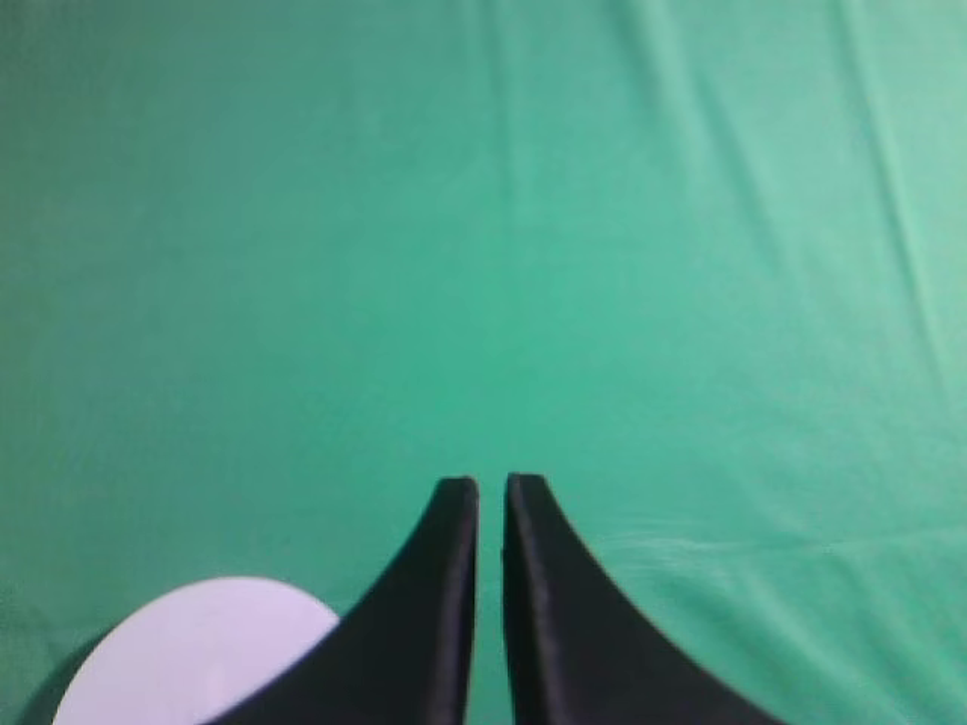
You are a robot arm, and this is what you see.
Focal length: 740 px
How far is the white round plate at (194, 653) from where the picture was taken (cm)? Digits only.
29.1
